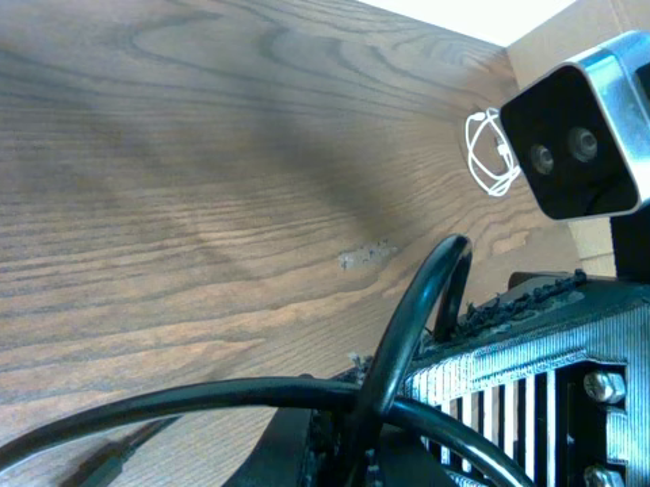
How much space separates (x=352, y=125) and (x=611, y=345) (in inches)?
16.09

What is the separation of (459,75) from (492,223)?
236mm

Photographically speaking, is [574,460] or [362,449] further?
[574,460]

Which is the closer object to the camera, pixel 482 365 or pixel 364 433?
pixel 364 433

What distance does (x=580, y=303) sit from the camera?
9.6cm

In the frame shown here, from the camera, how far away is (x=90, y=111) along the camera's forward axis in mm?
303

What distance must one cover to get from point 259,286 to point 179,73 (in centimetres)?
18.1

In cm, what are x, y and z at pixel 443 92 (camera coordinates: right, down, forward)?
(16.6, -21.1, 60.8)

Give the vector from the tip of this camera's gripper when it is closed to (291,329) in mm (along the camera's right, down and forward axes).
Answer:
(-29, 36, 262)

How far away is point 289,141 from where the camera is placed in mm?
408

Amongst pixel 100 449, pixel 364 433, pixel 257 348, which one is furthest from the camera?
pixel 257 348

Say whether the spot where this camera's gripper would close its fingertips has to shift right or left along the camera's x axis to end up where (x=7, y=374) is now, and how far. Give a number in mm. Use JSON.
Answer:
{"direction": "left", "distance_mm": 173}

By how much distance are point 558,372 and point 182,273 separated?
26.7cm

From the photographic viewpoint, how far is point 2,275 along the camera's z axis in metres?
0.250

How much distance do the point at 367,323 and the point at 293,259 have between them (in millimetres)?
97

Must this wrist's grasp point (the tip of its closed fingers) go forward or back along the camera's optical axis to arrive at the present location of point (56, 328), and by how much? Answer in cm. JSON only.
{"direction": "forward", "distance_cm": 16.4}

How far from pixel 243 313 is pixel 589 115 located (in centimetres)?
27.5

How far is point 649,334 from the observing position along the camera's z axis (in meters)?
0.087

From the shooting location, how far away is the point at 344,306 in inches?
15.64

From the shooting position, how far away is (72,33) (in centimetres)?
30.9

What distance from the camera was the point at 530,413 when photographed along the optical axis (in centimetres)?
9.5

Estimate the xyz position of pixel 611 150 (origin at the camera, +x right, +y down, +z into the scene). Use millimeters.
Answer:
(69, -22, 103)

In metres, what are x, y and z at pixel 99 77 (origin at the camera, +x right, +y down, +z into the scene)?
(-0.158, -0.117, 0.313)

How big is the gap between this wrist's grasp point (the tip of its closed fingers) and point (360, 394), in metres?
0.025

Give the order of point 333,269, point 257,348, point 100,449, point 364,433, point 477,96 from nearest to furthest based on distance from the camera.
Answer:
point 364,433, point 100,449, point 257,348, point 333,269, point 477,96

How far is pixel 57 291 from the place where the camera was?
26.4cm

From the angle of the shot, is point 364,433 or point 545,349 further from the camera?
point 545,349
